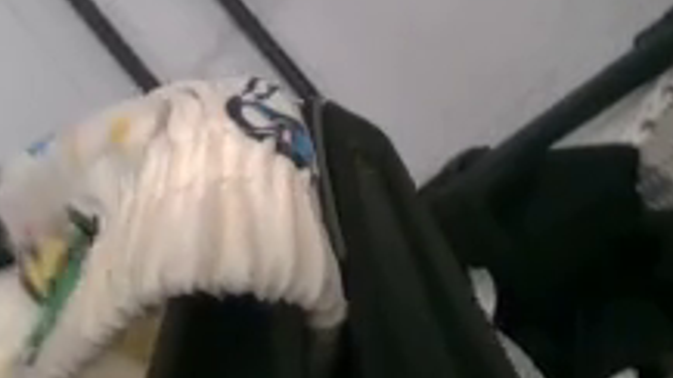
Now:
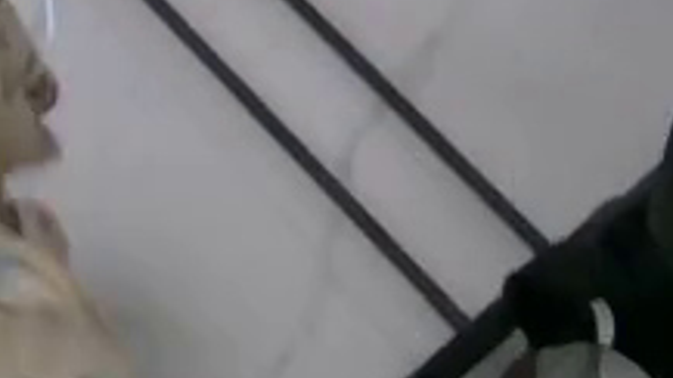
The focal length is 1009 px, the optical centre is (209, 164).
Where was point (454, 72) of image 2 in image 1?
[315, 1]
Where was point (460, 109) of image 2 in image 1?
[319, 42]
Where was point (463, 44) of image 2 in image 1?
out of view
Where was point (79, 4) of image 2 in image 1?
out of view
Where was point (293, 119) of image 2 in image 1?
[137, 38]
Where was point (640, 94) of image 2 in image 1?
[503, 44]
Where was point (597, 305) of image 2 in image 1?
[476, 275]
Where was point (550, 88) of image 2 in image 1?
[414, 26]
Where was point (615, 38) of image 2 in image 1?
out of view
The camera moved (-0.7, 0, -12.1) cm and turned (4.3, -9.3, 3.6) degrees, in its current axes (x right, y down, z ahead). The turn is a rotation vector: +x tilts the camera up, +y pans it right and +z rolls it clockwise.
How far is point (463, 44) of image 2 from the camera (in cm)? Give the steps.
Same point in image 1: out of view, so can't triangulate
Estimated depth ≈ 127.1 cm
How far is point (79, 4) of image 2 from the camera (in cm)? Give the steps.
Same point in image 1: out of view, so can't triangulate
Estimated depth ≈ 121.6 cm
